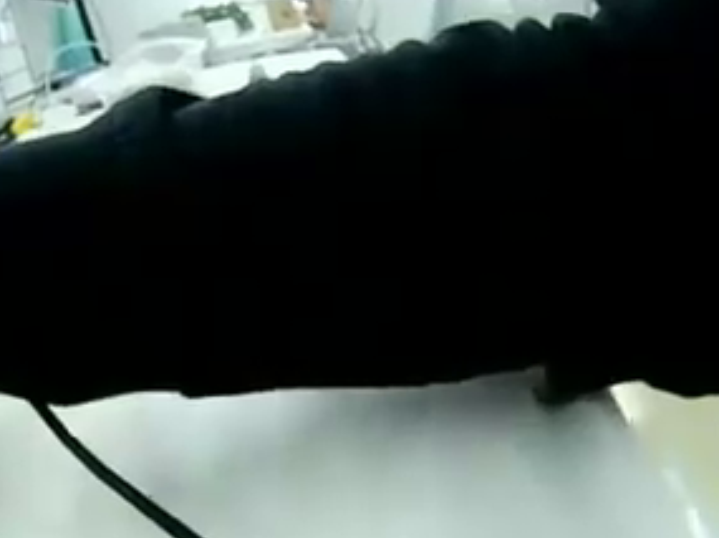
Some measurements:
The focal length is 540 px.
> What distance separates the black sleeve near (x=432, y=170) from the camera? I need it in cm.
Roughly 13.1 centimetres.
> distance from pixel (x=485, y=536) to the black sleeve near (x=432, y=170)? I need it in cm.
Roughly 10.6 centimetres.
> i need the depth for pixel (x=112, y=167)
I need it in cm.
Roughly 11.7 centimetres.
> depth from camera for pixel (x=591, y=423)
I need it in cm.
Roughly 18.4 centimetres.
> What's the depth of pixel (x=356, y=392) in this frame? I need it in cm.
Roughly 20.8 centimetres.
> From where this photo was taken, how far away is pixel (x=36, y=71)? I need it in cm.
Roughly 376.8 centimetres.
